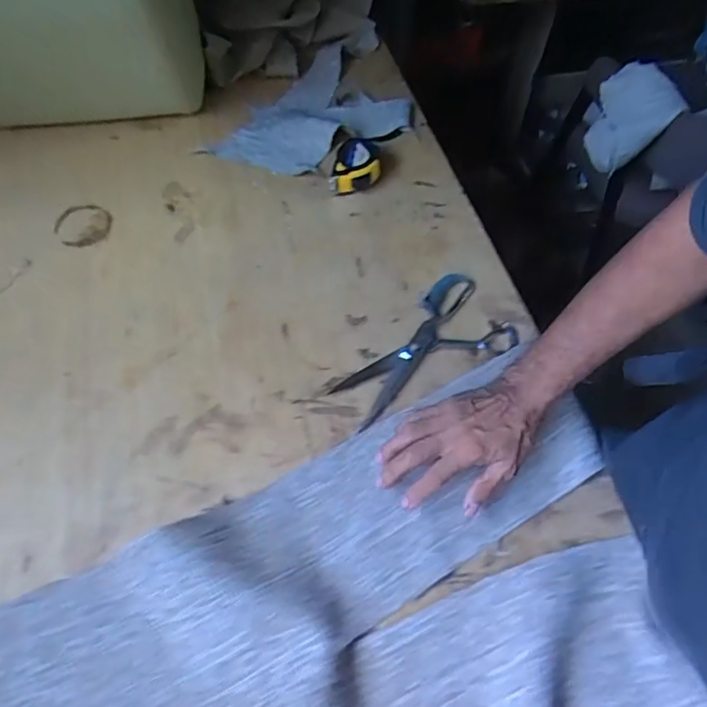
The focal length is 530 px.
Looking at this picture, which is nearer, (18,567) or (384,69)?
(18,567)

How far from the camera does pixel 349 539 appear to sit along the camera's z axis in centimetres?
53.1

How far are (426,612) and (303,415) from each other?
237 mm

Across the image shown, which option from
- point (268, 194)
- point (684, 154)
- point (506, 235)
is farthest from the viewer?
point (506, 235)

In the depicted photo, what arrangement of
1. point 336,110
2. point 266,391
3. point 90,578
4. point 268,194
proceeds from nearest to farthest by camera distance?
1. point 90,578
2. point 266,391
3. point 268,194
4. point 336,110

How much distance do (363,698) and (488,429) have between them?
10.26 inches

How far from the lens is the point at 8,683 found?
0.470m

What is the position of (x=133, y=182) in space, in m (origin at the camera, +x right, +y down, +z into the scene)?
(-0.318, -0.250, 0.788)

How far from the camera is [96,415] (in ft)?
1.972

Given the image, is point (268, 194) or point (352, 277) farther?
point (268, 194)

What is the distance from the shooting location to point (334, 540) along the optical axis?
1.743ft

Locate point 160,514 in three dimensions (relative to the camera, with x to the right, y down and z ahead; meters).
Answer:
(-0.196, 0.164, 0.550)

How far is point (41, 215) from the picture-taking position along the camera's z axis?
75.1cm

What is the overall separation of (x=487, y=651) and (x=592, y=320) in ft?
1.038

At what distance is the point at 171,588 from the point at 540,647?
1.095ft

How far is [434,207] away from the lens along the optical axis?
30.33 inches

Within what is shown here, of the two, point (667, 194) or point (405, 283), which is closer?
point (405, 283)

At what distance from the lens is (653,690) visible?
464mm

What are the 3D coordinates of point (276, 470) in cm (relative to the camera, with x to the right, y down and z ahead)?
(-8.0, 12.3, 56.6)

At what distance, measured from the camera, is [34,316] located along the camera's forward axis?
26.51 inches

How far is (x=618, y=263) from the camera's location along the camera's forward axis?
46.2cm

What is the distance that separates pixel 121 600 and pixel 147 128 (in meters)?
0.675

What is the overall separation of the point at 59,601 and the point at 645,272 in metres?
0.603
